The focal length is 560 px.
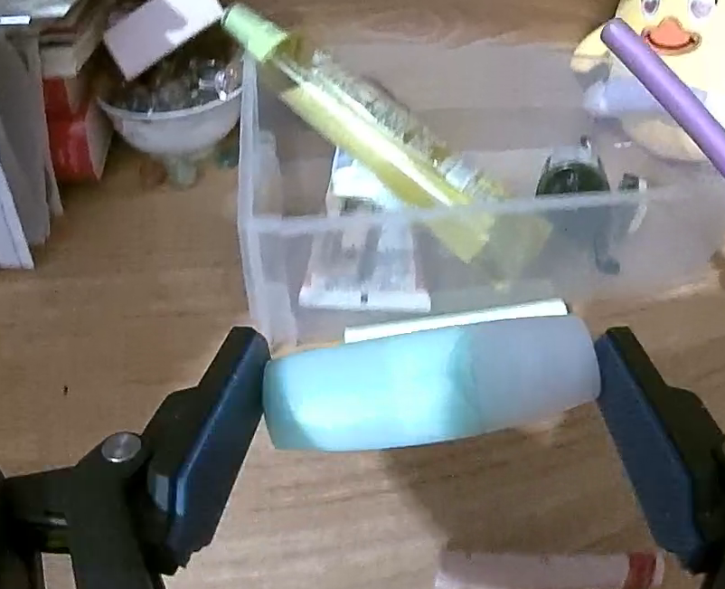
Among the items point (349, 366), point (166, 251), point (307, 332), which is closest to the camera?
point (349, 366)

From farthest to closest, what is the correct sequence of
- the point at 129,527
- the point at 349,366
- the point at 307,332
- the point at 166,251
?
1. the point at 166,251
2. the point at 307,332
3. the point at 349,366
4. the point at 129,527

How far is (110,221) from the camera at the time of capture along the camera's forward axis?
30.6cm

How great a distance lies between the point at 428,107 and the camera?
1.139 feet

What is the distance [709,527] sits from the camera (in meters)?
0.062

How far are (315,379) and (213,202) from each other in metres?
0.236

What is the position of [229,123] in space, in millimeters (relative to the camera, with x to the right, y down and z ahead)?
(-85, -104, 329)

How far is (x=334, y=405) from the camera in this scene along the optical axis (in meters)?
0.109

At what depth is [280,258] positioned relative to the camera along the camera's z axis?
0.206 metres

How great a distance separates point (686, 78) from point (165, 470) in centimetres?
37.8

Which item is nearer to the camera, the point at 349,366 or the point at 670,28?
the point at 349,366

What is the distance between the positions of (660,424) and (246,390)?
76 mm

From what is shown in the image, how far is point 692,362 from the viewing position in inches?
9.78

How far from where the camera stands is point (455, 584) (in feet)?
0.593

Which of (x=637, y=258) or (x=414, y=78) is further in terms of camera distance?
(x=414, y=78)

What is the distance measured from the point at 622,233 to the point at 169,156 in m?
0.266

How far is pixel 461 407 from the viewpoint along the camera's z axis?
0.108 meters

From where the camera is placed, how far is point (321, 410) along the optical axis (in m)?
0.109

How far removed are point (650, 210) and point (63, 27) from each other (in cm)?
31.5

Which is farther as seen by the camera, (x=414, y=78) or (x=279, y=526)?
(x=414, y=78)

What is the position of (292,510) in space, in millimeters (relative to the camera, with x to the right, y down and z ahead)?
(-28, 83, 201)

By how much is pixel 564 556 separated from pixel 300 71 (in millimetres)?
250

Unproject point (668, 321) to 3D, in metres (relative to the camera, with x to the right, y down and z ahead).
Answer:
(0.163, 0.020, 0.268)
